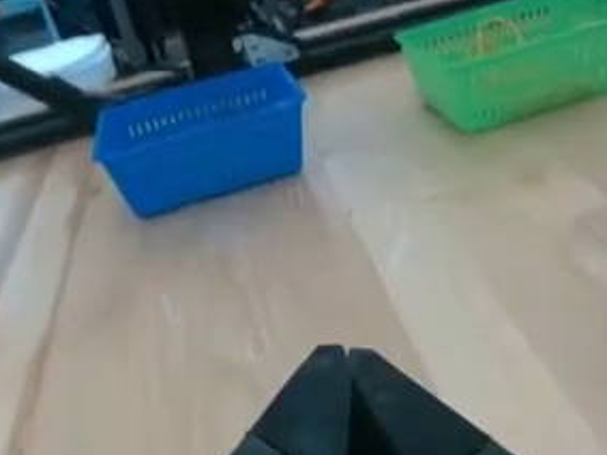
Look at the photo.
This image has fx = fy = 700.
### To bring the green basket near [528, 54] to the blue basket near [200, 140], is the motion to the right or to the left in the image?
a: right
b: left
b: left

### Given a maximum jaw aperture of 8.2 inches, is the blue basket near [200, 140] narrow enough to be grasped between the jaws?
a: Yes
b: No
a: Yes

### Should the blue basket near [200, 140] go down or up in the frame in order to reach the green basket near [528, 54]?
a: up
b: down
a: up

